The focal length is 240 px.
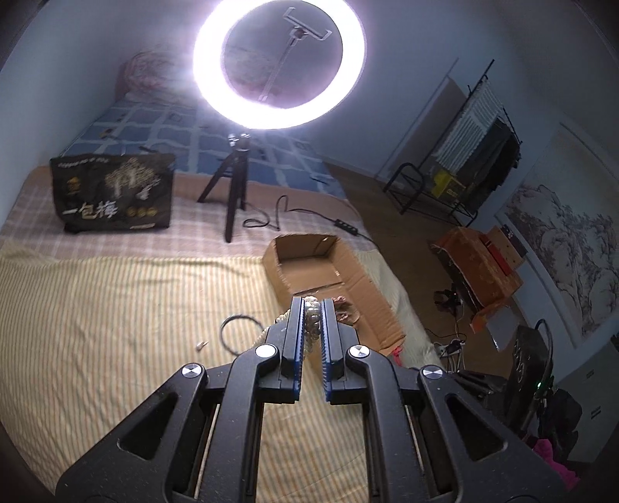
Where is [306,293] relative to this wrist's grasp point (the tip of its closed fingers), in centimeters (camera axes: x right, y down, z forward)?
(-0.6, 5.4, 30.2)

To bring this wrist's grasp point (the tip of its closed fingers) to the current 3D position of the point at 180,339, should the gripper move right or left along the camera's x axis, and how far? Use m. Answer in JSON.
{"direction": "left", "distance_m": 0.179}

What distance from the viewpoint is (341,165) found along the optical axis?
2050 mm

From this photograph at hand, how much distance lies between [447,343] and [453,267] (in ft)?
2.411

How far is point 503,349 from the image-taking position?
4.210 ft

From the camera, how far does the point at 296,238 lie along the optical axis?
45.0 centimetres

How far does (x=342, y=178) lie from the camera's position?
1.890m

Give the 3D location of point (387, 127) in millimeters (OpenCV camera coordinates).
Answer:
(678, -1041, 1856)

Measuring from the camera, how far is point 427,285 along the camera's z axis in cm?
133.9

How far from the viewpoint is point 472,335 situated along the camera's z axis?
122.3 cm

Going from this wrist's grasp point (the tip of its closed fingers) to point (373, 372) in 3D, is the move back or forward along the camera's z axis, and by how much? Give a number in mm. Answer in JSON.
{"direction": "back", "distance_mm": 62}

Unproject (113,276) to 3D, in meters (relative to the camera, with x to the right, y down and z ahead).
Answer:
(-0.301, 0.048, 0.272)

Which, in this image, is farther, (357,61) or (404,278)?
(404,278)

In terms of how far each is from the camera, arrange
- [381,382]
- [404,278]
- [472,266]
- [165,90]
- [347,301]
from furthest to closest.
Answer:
[472,266] → [404,278] → [165,90] → [347,301] → [381,382]

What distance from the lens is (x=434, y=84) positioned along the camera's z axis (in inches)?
61.81

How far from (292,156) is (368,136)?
1.279 metres

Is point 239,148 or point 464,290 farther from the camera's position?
point 464,290

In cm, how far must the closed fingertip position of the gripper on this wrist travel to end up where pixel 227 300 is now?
26.6

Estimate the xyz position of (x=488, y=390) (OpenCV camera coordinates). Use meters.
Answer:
(0.200, 0.165, 0.174)

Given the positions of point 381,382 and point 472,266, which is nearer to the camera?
point 381,382

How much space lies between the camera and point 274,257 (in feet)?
1.258

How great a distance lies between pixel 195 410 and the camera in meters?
0.052

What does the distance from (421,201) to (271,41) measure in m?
2.562

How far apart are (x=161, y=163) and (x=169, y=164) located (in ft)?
0.046

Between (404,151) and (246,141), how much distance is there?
2.156 m

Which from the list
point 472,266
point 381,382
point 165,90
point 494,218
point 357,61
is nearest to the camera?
point 381,382

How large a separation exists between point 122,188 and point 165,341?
249mm
